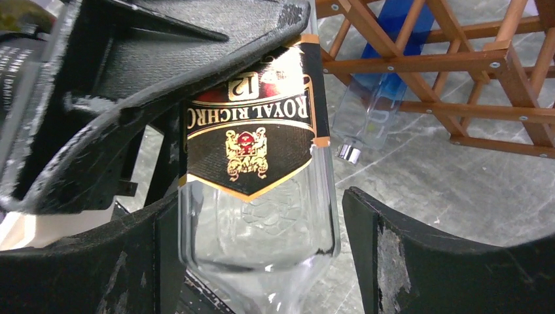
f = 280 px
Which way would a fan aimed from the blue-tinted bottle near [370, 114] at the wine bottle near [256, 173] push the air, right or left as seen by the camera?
Left
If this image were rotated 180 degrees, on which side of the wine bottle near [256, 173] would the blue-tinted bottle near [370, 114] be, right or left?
Left
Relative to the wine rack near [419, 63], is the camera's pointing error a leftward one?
Yes
